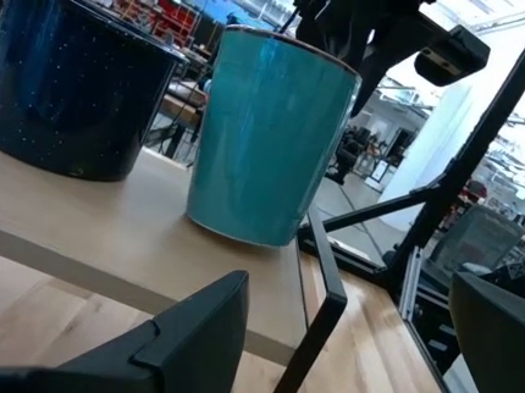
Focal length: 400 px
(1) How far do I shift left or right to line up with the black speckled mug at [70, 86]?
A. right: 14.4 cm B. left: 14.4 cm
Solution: B.
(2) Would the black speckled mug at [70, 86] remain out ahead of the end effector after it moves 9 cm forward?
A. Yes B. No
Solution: A.
